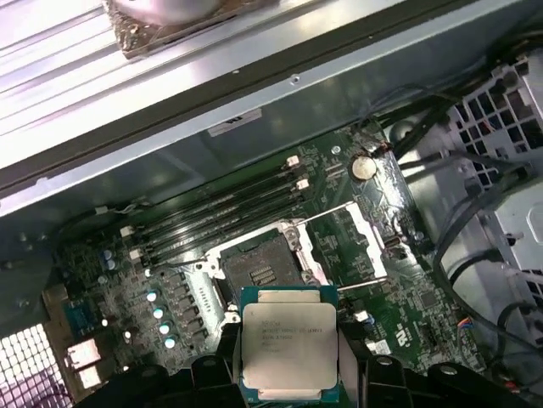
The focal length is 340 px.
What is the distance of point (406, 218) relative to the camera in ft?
0.935

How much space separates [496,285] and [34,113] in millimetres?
455

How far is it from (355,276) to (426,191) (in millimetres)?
100

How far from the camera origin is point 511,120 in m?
0.232

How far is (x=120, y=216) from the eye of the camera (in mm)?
281

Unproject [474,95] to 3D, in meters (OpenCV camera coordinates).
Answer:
(0.157, -0.086, 0.256)

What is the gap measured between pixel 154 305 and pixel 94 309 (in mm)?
52

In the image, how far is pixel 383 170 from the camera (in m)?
0.288

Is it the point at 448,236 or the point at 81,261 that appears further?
the point at 81,261

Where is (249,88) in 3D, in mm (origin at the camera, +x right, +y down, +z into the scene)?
(-9, -50, 141)

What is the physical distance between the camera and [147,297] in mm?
278

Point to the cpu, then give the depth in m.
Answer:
[290,340], 0.151 m

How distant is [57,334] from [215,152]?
0.190m

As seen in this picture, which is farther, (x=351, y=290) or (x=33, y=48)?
(x=33, y=48)

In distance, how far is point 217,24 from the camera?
0.319 metres

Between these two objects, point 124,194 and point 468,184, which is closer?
point 124,194

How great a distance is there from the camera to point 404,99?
289 mm

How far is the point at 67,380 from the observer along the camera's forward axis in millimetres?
248
